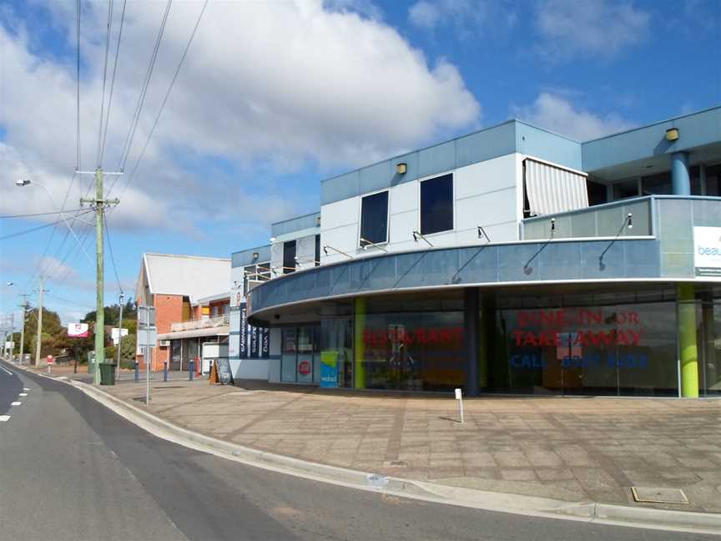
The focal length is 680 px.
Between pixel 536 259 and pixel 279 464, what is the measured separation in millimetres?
9204

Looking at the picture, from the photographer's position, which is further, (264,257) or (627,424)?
(264,257)

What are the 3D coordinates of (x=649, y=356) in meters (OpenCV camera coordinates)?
(7.94, 2.37, 18.59)

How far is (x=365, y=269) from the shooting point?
20.3m

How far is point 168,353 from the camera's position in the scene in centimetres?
6016

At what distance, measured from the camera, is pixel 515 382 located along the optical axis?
20781mm

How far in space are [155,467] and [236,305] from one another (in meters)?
26.5

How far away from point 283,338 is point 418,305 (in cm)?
1053

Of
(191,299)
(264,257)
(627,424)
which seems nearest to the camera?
(627,424)

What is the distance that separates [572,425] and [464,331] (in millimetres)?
6754

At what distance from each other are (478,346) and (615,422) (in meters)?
6.80

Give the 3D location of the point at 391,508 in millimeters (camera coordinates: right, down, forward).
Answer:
(393, 2982, 8508)

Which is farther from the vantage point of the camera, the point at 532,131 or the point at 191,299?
the point at 191,299

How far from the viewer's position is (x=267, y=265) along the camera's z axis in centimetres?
3544

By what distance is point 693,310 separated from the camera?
17.8 meters

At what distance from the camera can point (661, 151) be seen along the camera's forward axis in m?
19.8

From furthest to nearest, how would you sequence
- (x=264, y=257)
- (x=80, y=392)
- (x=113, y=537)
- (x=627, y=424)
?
(x=264, y=257), (x=80, y=392), (x=627, y=424), (x=113, y=537)

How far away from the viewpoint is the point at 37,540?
657 cm

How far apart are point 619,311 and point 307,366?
14.1 m

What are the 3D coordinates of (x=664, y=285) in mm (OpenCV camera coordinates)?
(8175, 415, 18203)

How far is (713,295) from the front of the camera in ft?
58.4

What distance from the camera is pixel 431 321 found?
73.0ft

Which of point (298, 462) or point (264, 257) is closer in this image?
point (298, 462)
